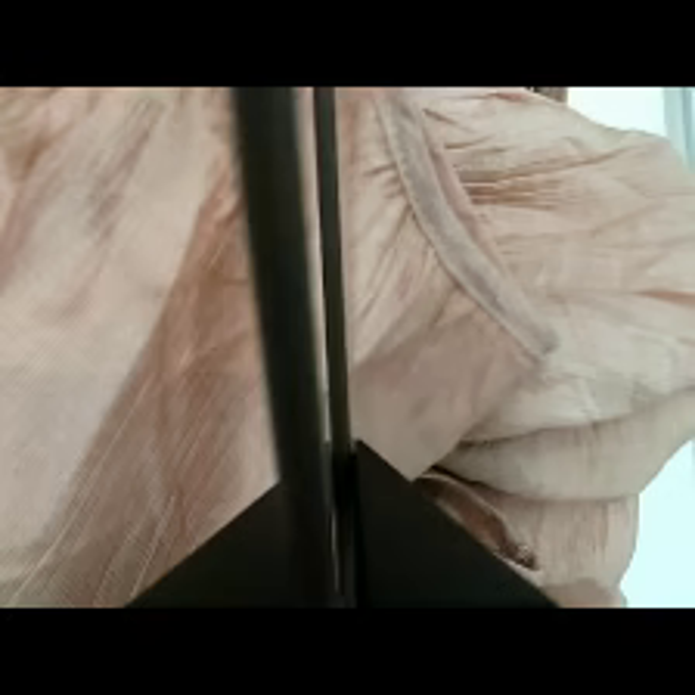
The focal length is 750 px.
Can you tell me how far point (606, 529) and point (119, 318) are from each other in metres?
0.19

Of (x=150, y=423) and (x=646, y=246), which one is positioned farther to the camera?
(x=646, y=246)

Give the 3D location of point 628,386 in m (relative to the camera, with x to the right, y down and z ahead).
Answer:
(0.097, 0.009, 0.239)

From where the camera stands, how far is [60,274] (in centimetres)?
19.1

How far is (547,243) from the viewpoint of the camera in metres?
0.26

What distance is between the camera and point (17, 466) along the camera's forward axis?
182 mm

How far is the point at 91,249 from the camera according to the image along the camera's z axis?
195 mm

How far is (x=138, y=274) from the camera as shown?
0.20m

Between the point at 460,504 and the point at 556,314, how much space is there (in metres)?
0.07

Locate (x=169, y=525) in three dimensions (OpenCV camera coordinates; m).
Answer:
(-0.040, 0.043, 0.194)

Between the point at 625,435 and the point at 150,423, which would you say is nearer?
the point at 150,423

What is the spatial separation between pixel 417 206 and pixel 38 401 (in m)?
0.12

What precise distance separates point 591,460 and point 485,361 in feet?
0.22

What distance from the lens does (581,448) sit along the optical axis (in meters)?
0.26

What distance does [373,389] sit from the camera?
215 mm

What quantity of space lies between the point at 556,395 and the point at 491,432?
0.88 inches

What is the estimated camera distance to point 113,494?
190 millimetres

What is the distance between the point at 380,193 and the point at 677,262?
12.2 centimetres

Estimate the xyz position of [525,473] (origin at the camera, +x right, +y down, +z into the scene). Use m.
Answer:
(0.067, 0.038, 0.247)

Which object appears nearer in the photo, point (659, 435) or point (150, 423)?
point (150, 423)

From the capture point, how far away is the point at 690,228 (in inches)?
10.94
